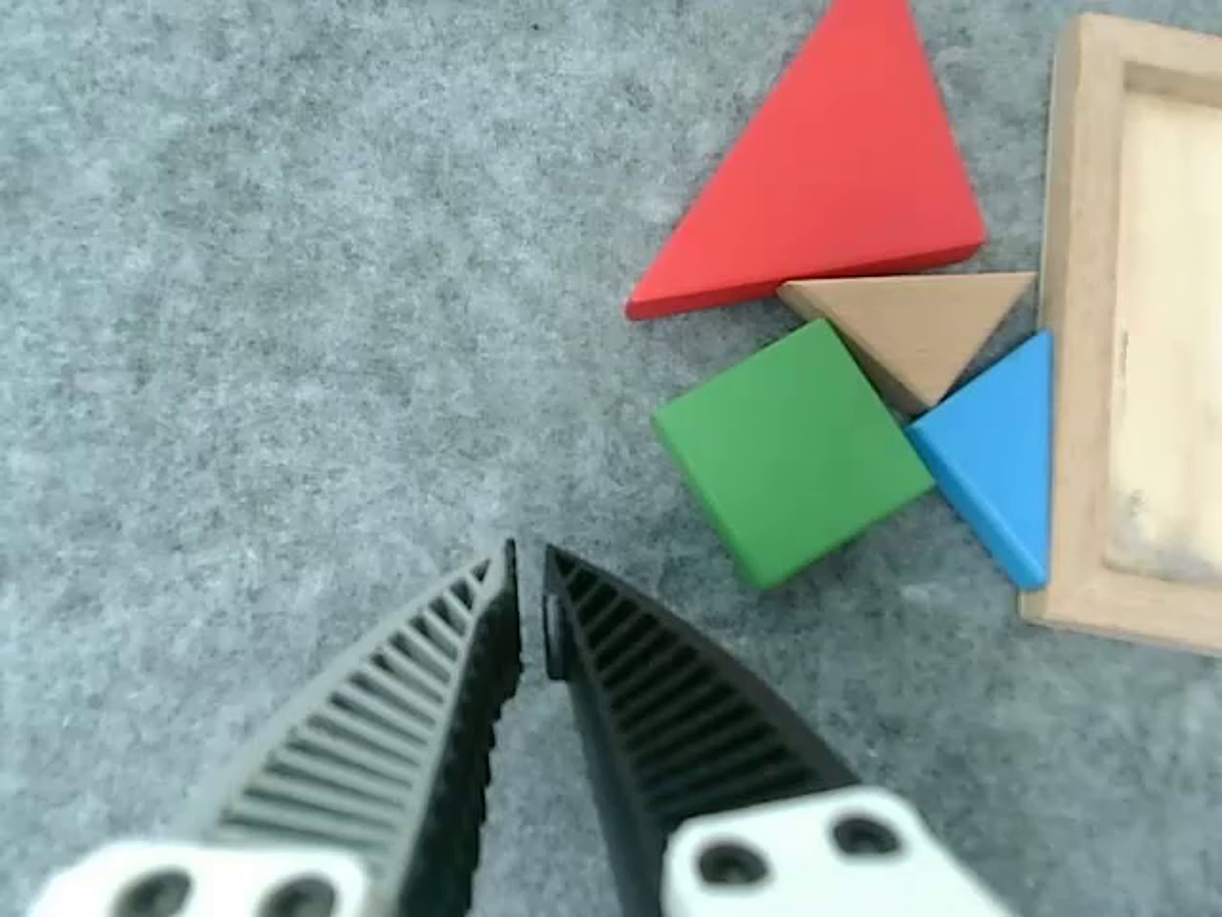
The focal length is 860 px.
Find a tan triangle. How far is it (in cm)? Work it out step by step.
Location: (913, 333)
Edges: (906, 278), (910, 411)
Size in the image = √((910 - 906)² + (411 - 278)²) = 133 px
Real size ≈ 2.5 cm
Depth = focal length × real size / size in the image = 860 × 2.5 / 133 = 16.2 cm
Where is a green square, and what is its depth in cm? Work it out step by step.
Location: (787, 444)
Edges: (738, 366), (847, 539)
Size in the image = √((847 - 738)² + (539 - 366)²) = 204 px
Real size ≈ 3.6 cm
Depth = focal length × real size / size in the image = 860 × 3.6 / 204 = 15.2 cm
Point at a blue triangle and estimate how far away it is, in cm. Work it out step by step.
Location: (986, 440)
Edges: (925, 459), (1049, 459)
Size in the image = 1049 - 925 = 124 px
Real size ≈ 2.3 cm
Depth = focal length × real size / size in the image = 860 × 2.3 / 124 = 16.0 cm
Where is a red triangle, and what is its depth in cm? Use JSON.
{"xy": [846, 182], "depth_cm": 16.5}
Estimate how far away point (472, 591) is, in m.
0.11
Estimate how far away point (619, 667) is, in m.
0.10
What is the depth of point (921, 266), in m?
0.17
